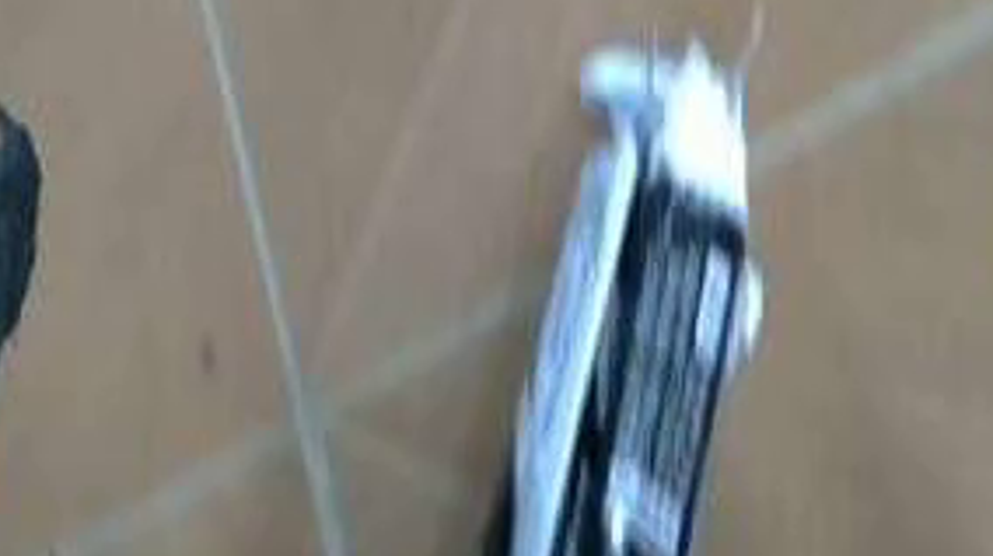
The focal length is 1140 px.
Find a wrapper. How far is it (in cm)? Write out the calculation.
Pixel: (606, 501)
Endpoints: (509, 468), (697, 511)
Size in the image = √((697 - 509)² + (511 - 468)²) = 193 px
Physical size ≈ 3.6 cm
Depth = focal length × physical size / size in the image = 1140 × 3.6 / 193 = 21.3 cm
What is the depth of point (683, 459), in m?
0.218
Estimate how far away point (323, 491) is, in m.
0.243
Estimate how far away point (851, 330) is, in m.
0.228
